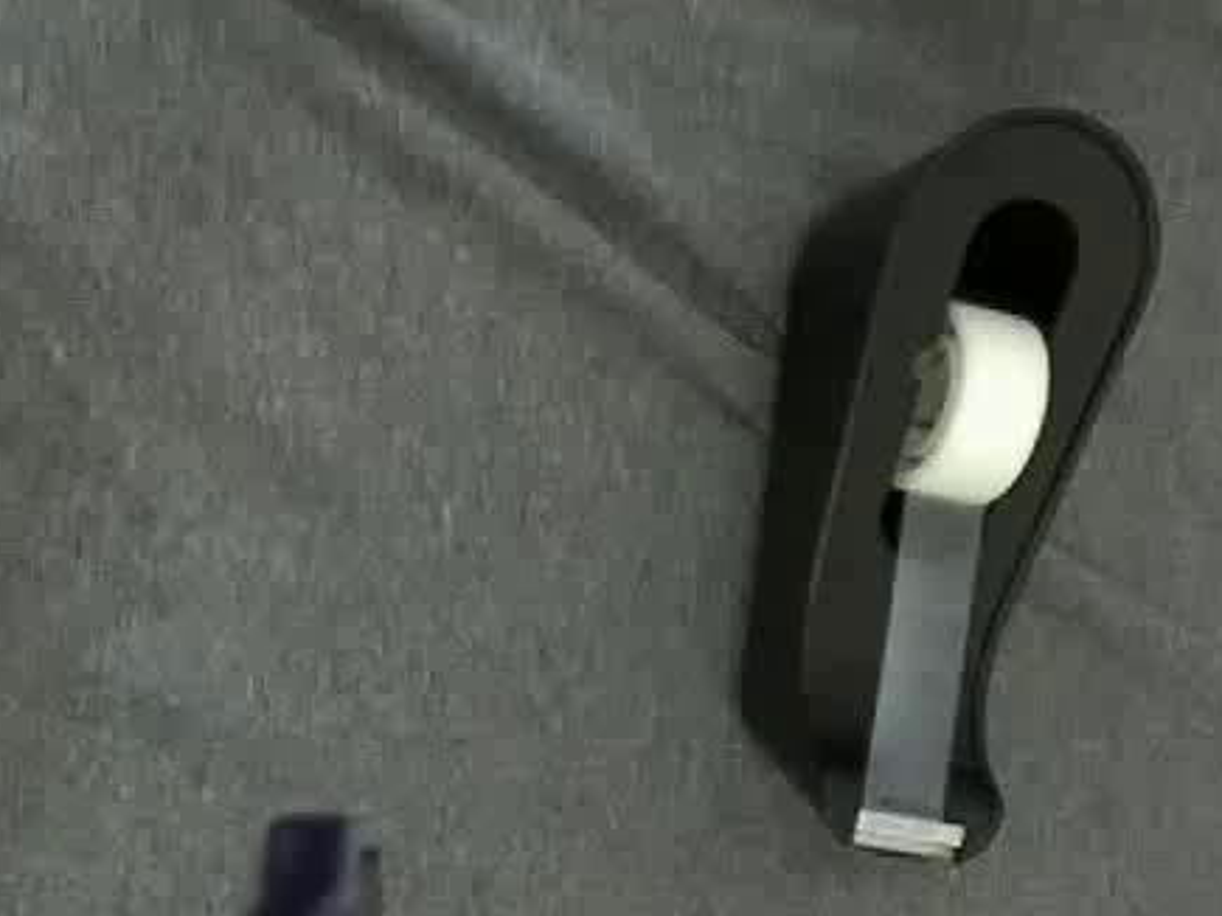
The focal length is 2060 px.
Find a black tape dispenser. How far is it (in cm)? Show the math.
Location: (967, 288)
Edge pixels: (822, 816), (1018, 112)
Size in the image = √((1018 - 822)² + (816 - 112)²) = 731 px
Physical size ≈ 16.5 cm
Depth = focal length · physical size / size in the image = 2060 · 16.5 / 731 = 46.5 cm
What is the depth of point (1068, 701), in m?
0.534
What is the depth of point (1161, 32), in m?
0.512
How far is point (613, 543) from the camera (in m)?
0.496
